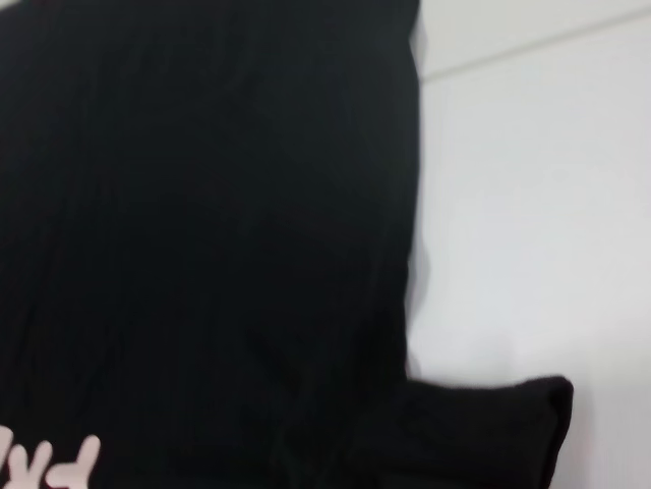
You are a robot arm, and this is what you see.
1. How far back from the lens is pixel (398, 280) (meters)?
0.301m.
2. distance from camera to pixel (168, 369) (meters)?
0.341m.
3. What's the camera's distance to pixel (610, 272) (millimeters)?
259mm.
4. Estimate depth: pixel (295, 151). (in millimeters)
371mm.
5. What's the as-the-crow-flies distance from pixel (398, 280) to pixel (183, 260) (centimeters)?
14.2cm.
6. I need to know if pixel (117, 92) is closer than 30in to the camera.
Yes.
